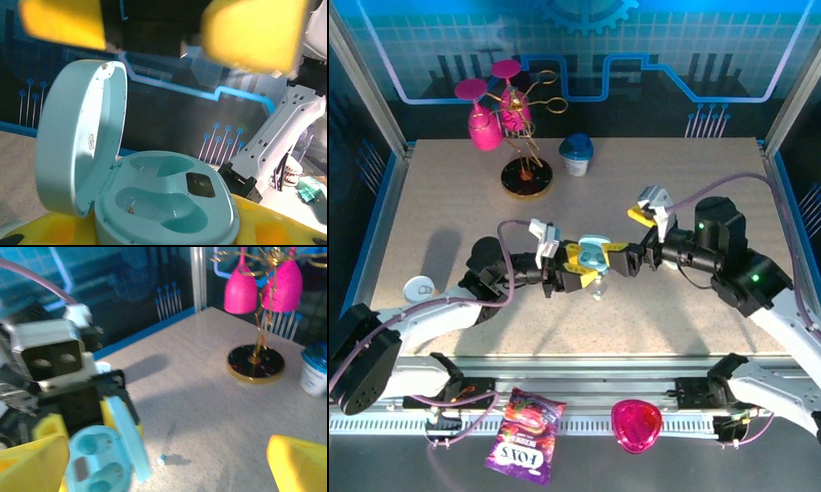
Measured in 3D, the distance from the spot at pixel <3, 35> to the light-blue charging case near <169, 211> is 735 mm.
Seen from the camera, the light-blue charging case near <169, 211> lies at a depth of 71 mm.
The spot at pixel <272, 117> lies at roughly 429 mm from the camera.
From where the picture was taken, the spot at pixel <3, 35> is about 625 mm away.
